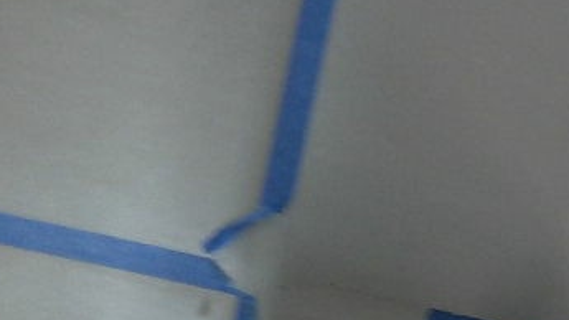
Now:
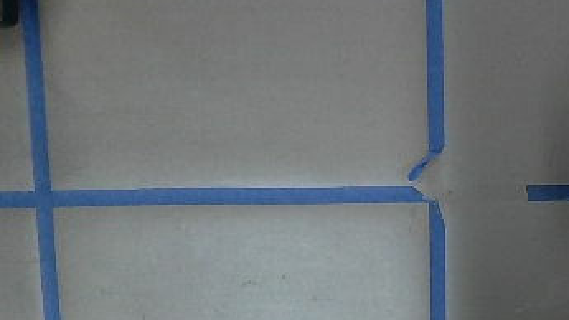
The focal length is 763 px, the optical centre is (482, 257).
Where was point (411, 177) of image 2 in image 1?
[217, 244]
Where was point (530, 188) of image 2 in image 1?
[431, 314]
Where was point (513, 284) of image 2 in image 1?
out of view
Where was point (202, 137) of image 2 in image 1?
out of view
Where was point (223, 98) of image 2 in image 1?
out of view
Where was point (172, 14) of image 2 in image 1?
out of view
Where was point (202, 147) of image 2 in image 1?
out of view
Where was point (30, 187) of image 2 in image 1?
out of view
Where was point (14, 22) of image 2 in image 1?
out of view
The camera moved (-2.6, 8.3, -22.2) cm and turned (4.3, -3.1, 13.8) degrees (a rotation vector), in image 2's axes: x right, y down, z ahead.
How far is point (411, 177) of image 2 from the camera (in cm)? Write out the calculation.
In image 1: (217, 244)
Lens distortion: small
Corrected for the turn = (217, 244) rotated by (-4.3, 3.1, -13.8) degrees = (272, 358)
Disparity in y = 358 - 177 = 181 px
Pixels from centre = 358 - 257 = 101 px
Depth = (focal length * move down - pixels from centre * move ahead) / disparity = (763 * 8.3 - 101 * (-22.2)) / 181 = (6332.9 - (-2242.2)) / 181 = 8575.1 / 181 = 47.4 cm
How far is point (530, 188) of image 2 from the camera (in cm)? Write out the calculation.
In image 1: (431, 314)
Lens distortion: small
Corrected for the turn = (431, 314) rotated by (-4.3, 3.1, -13.8) degrees = (494, 377)
Disparity in y = 377 - 188 = 189 px
Pixels from centre = 377 - 257 = 120 px
Depth = (focal length * move down - pixels from centre * move ahead) / disparity = (763 * 8.3 - 120 * (-22.2)) / 189 = (6332.9 - (-2664)) / 189 = 8996.9 / 189 = 47.6 cm
